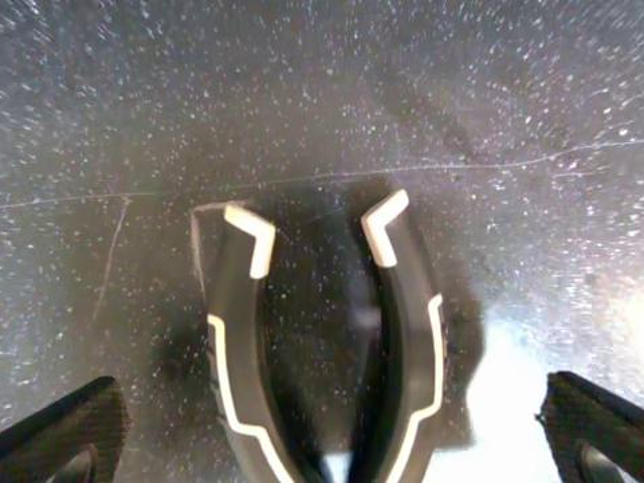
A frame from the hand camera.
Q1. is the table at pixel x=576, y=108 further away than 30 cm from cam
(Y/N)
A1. N

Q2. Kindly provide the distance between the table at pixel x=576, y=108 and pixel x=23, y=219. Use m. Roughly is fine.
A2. 0.15 m

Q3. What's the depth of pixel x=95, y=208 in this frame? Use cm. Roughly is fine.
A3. 11 cm

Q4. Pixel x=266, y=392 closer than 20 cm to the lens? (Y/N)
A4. Y

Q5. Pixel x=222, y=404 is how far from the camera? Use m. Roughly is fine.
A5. 0.10 m

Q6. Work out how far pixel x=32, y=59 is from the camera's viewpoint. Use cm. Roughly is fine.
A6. 11 cm

